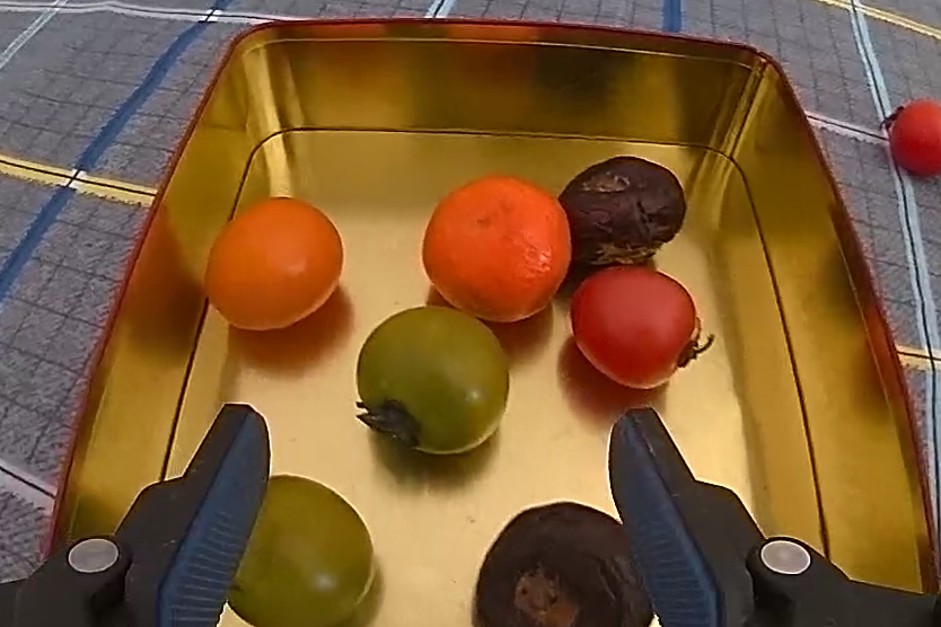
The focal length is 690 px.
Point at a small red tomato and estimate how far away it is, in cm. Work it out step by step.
Location: (635, 326)
Edge pixels: (594, 273), (674, 371)
Apparent span = √((674 - 594)² + (371 - 273)²) = 127 px
Real span ≈ 3.3 cm
Depth = focal length × real span / apparent span = 690 × 3.3 / 127 = 17.9 cm
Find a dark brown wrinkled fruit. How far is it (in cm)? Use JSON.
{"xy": [560, 595], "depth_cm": 12.6}
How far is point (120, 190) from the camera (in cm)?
23.2
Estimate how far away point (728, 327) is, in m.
0.193
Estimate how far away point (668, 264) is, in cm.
20.9
